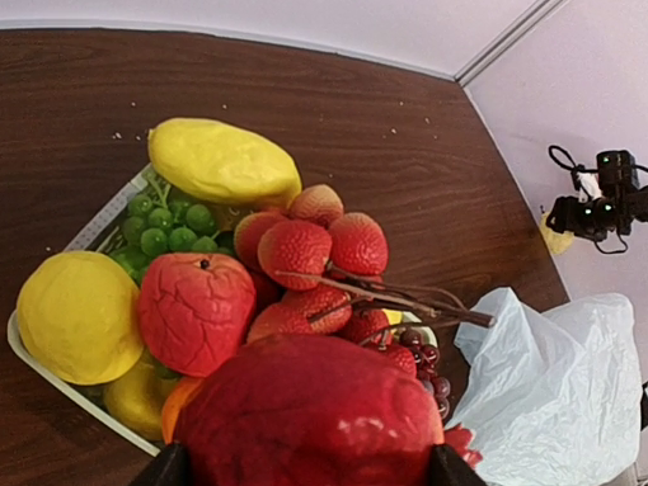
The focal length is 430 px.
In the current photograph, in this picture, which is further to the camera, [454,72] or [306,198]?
[454,72]

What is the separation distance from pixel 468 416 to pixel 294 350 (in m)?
0.37

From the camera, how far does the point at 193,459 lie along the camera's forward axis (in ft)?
0.27

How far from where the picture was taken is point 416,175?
626 millimetres

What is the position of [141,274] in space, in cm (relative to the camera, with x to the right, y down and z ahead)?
(-11.9, 2.1, 26.1)

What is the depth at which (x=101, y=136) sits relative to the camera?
378 millimetres

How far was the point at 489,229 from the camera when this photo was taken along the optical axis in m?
0.68

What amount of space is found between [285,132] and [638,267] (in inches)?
27.39

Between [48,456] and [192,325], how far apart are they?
18.8 cm

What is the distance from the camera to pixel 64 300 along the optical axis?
0.19 meters

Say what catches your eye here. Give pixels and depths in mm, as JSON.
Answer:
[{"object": "bag", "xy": [546, 386], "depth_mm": 389}, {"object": "dark red fruit", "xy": [311, 437], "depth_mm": 79}, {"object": "white basket", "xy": [79, 400], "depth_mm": 211}]

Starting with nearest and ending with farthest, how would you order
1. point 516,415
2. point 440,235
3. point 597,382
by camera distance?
point 516,415, point 597,382, point 440,235

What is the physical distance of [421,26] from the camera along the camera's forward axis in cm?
71.2

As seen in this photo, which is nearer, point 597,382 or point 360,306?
point 360,306

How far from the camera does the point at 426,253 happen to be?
0.56 metres

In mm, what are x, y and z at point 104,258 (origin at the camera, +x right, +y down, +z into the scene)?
(-126, 9, 224)

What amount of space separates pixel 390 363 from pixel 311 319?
127mm

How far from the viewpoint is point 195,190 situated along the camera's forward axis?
28.5 centimetres
